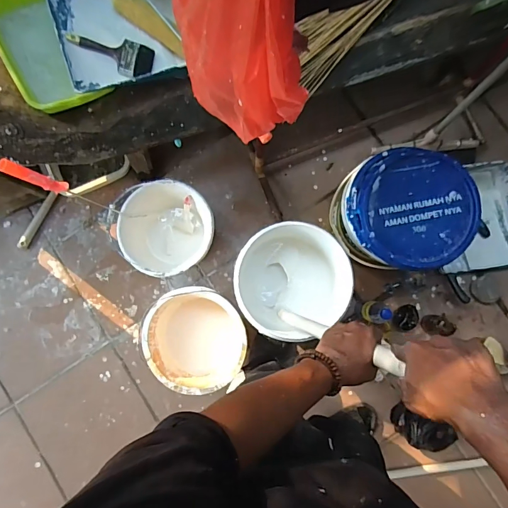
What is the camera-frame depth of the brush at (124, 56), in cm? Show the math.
Edges: (65, 36), (153, 65)
Actual size across the line of sight ≈ 23.9 cm
Apparent size = sqrt((153 - 65)^2 + (65 - 36)^2) = 93 px
Focal length ≈ 380 px
Distance from the camera = focal length * actual size / apparent size = 380 * 23.9 / 93 = 97.7 cm
